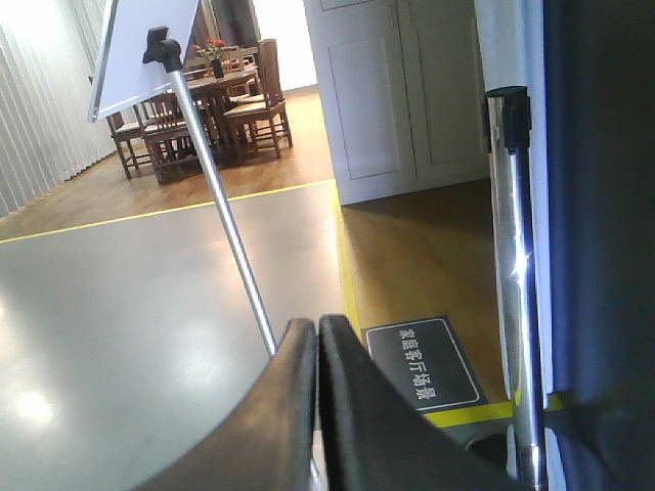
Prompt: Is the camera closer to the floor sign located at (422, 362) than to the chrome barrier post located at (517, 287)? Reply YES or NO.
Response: NO.

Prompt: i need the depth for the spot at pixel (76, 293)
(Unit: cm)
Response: The depth is 261.4 centimeters.

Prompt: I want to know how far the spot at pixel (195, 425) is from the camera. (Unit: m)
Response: Its depth is about 1.512 meters.

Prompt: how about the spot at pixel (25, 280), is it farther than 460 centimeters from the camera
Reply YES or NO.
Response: NO.

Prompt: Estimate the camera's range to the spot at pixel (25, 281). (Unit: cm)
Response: It's 293.4 centimeters away.

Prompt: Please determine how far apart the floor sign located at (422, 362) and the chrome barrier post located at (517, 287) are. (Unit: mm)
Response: Roughly 780 millimeters in a straight line.

